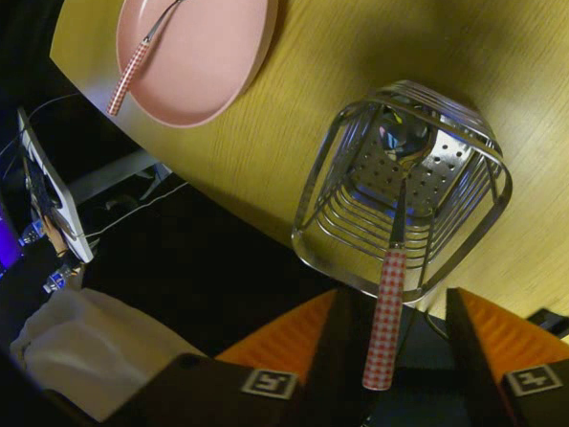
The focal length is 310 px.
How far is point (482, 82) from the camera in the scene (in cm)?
14.9

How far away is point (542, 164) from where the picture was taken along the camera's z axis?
0.155 metres

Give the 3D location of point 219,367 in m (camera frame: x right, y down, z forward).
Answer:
(-0.024, 0.052, 0.082)

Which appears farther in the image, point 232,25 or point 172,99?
point 172,99

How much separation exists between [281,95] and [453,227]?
17.7 cm

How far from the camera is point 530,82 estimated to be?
132mm

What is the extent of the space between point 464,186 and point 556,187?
0.234 feet

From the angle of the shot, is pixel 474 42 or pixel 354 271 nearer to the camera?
pixel 474 42

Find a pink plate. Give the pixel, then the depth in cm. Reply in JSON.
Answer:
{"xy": [214, 44], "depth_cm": 22.8}

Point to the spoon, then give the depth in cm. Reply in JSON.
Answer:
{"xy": [387, 298], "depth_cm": 13.3}

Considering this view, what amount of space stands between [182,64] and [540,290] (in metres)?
0.414

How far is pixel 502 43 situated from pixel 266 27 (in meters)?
0.159

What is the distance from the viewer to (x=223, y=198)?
32.8 cm

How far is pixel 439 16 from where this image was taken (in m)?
0.139

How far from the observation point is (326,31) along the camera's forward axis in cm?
18.1

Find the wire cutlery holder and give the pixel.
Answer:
(343, 216)

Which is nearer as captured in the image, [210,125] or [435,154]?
[435,154]

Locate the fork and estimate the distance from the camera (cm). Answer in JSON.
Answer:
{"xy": [160, 25], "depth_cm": 24.4}

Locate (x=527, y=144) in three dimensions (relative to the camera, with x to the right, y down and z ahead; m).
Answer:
(0.156, -0.050, 0.154)

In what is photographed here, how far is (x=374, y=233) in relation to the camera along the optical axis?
0.253 m

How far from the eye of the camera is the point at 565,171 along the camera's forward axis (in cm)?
14.8
